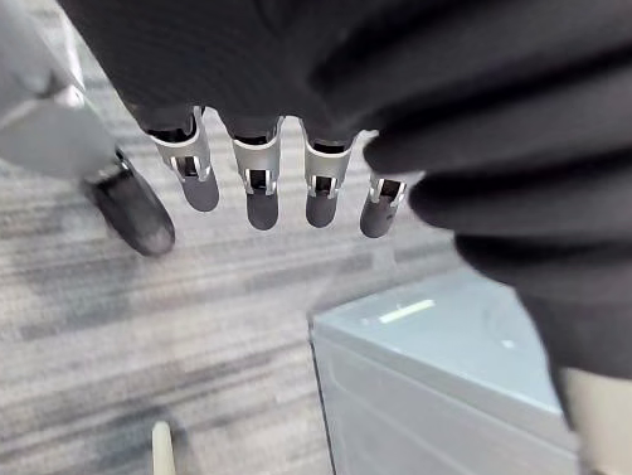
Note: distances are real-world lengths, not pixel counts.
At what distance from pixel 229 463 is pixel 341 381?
0.22m

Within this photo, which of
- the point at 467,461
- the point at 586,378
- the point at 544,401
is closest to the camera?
the point at 586,378

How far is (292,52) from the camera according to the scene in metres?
0.07

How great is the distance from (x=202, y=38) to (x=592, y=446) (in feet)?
0.37

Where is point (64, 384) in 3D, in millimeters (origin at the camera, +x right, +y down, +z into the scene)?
(-339, 200, 522)

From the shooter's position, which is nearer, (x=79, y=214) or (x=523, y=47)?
(x=523, y=47)

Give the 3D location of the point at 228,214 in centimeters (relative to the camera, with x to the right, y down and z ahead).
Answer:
(-13.3, -3.4, 59.5)

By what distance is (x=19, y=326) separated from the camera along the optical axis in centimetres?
50.9

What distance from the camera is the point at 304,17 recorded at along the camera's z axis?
5.8 centimetres

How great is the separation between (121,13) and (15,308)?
581 millimetres

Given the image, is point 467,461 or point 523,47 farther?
point 467,461

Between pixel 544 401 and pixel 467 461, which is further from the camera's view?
pixel 467 461

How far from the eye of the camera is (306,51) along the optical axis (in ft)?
0.21

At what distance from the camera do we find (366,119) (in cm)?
7.0

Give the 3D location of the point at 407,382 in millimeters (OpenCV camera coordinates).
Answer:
(106, 168, 426)

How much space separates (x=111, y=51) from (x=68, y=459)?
634 mm

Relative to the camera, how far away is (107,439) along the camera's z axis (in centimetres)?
53.6

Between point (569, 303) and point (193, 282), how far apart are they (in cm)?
57.0

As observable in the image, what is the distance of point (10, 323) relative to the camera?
1.660 ft

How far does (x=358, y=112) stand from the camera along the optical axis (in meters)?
0.07

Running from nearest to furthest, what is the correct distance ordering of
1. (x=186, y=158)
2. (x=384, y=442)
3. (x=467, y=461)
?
(x=186, y=158) < (x=467, y=461) < (x=384, y=442)

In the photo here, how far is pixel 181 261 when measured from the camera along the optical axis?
0.57 metres

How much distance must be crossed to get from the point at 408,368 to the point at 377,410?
14.6 cm
